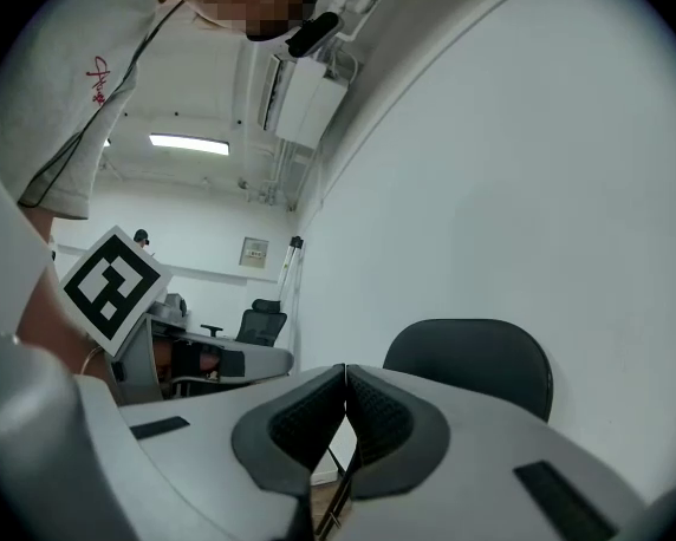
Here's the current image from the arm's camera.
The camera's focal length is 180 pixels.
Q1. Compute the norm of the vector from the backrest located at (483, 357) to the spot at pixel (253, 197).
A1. Estimated: 3.89 m.

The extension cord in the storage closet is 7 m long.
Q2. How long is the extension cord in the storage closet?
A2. 7 m.

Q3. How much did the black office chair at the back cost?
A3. I can't tell that from a photo.

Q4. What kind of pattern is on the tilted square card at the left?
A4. It has a blocky black-and-white pattern, like a printed tracking marker.

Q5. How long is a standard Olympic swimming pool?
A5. An Olympic swimming pool is 50 metres long.

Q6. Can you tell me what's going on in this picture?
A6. A wide-angle view past a pair of dark gripper jaws shows a white-walled office with chairs, a desk and a person in a light short-sleeved top standing close by at the left.

